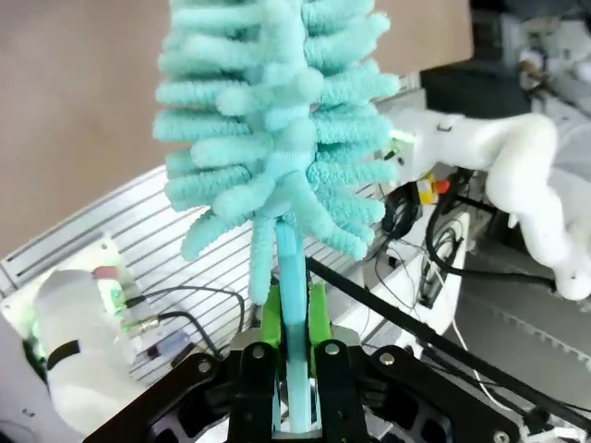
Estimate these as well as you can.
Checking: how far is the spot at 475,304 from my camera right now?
2.772 m
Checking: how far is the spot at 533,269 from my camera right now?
2.833 m
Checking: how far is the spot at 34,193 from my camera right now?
0.278 m
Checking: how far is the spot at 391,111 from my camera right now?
0.755 m
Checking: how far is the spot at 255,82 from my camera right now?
0.092 m
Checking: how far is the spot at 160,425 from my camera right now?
0.077 m
